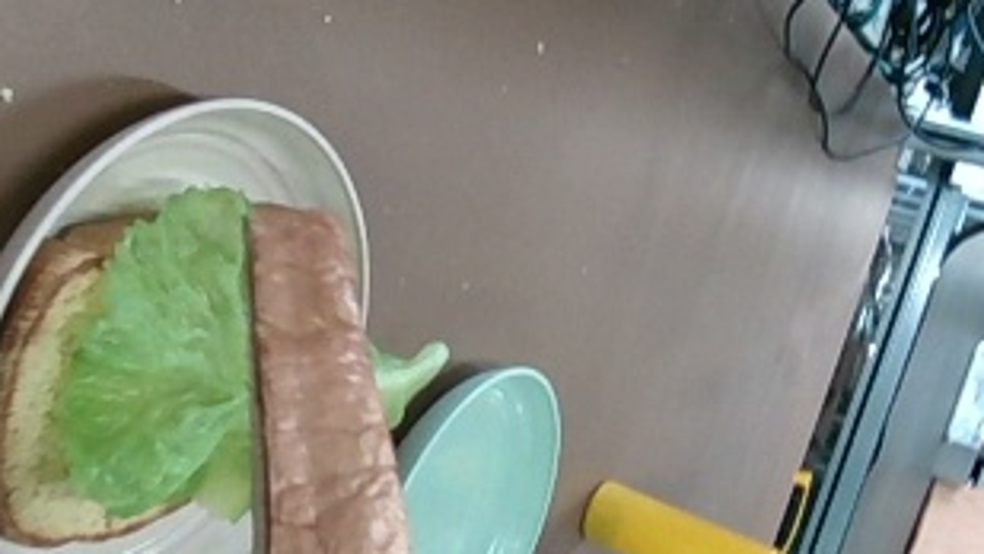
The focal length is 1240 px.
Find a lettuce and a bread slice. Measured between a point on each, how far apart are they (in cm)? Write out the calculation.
Lettuce: pixel (157, 393), depth ≈ 39.9 cm
Bread slice: pixel (30, 498), depth ≈ 38.6 cm
Gap in the image plane ≈ 5.0 cm
Depth gap = 39.9 - 38.6 = 1.3 cm
Total distance = √(gap in the image plane² + depth gap²) = √(5.0² + 1.3²) = 5.2 cm
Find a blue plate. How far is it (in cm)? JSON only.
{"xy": [482, 450], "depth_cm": 70.3}
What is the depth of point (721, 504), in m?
1.280
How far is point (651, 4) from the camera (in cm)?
72.0
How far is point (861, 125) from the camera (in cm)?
124.3
